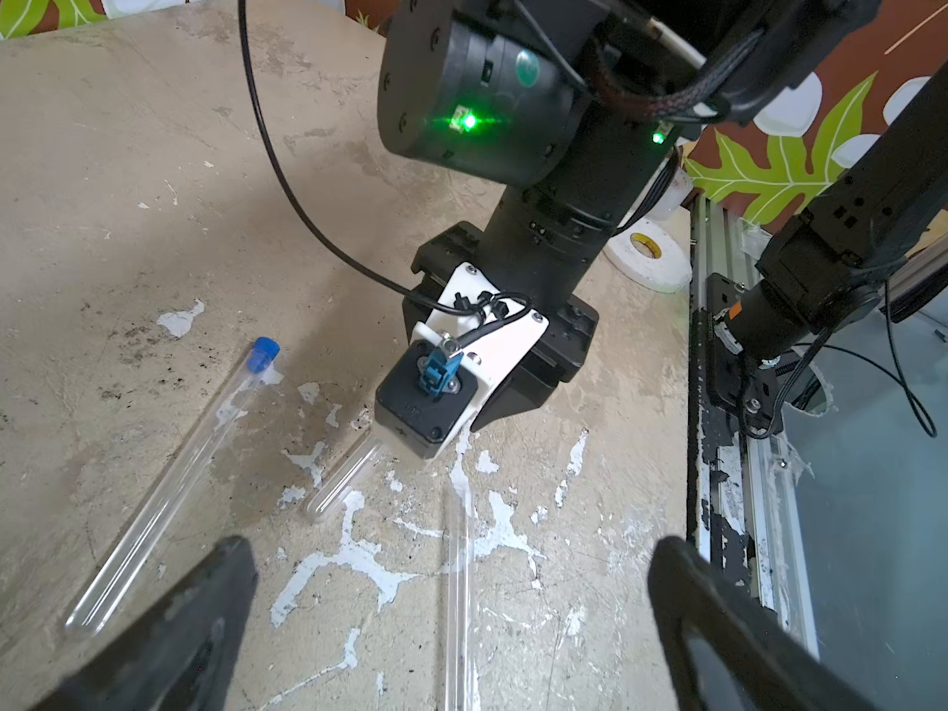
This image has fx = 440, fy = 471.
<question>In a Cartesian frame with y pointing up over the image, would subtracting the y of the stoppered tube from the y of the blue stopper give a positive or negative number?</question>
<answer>Positive</answer>
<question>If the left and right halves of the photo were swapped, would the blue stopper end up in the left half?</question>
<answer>No</answer>
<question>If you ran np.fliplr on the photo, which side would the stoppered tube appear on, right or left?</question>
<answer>Right</answer>
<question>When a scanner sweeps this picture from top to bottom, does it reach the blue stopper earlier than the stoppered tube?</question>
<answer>Yes</answer>
